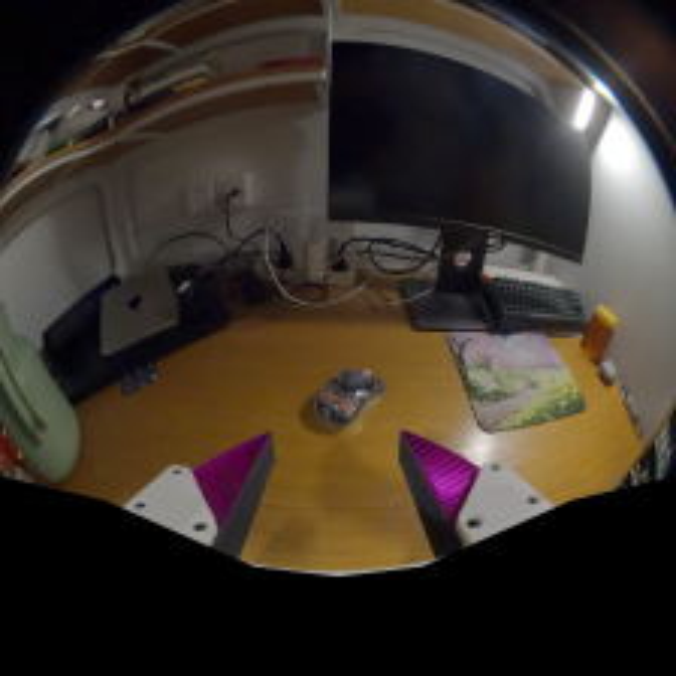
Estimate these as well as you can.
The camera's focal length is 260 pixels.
[request] depth of the spot at pixel (242, 179)
[mm] Just the number.
[reply] 506
[request] Where along the depth axis is the spot at pixel (333, 496), counting from the camera? [mm] Just the number.
[reply] 235
[request] Checking: how far is the spot at pixel (523, 294) from my camera right now? [mm] Just the number.
[reply] 461
[request] Checking: how far is the spot at pixel (354, 342) from my camera right now? [mm] Just the number.
[reply] 431
[request] Say the depth of the spot at pixel (230, 387). [mm] Just the number.
[reply] 347
